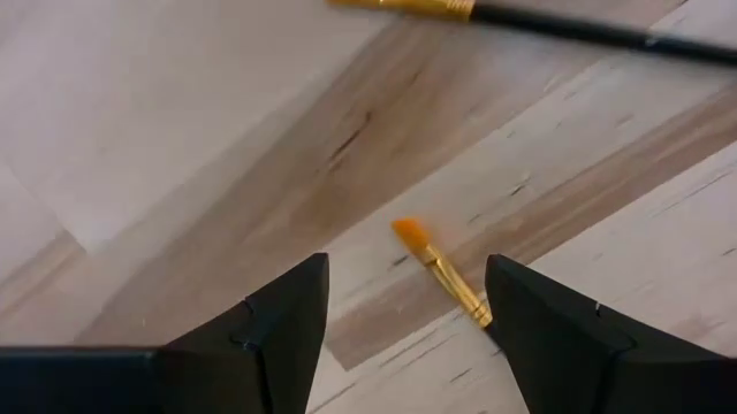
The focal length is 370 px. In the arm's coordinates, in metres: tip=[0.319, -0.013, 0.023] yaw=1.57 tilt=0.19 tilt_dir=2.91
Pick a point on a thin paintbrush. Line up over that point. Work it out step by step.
Thin paintbrush: at (594, 32)
Spot straight below the gripper: (397, 255)
Gap right in the picture ≈ 0.058 m
Gap up in the picture ≈ 0.071 m
Picture right, in the arm's axes = (cos(yaw), sin(yaw)) = (cos(1.57), sin(1.57)) = (0.001, 1.000)
Picture up, in the arm's axes = (-sin(yaw), cos(yaw)) = (-1.000, 0.001)
Move = gap right * picture right + gap up * picture up = 0.058 * (0.001, 1.000) + 0.071 * (-1.000, 0.001) = (-0.071, 0.058) m
Goal = tip + move = (0.319, -0.013) + (-0.071, 0.058) = (0.248, 0.045) m
Distance to move = sqrt((-0.071)^2 + 0.058^2) = 0.092 m
Lined up to begin with (within 0.02 m)? 0.092 >= 0.02, so no
